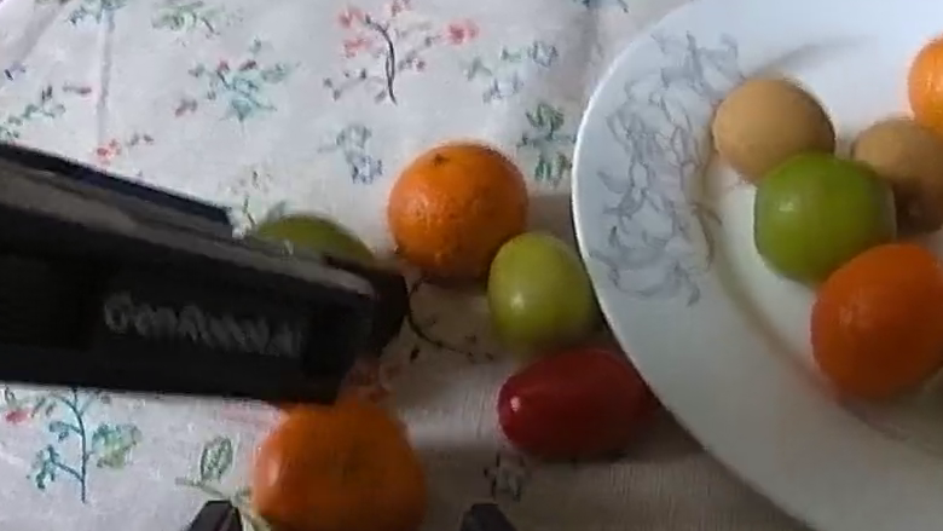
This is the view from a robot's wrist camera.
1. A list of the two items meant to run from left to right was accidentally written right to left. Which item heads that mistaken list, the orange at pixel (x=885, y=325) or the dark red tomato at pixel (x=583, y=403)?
the orange
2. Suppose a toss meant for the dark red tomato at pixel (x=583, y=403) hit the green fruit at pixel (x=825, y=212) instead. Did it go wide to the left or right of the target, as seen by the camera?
right
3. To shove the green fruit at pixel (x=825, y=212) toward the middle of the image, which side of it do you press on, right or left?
right
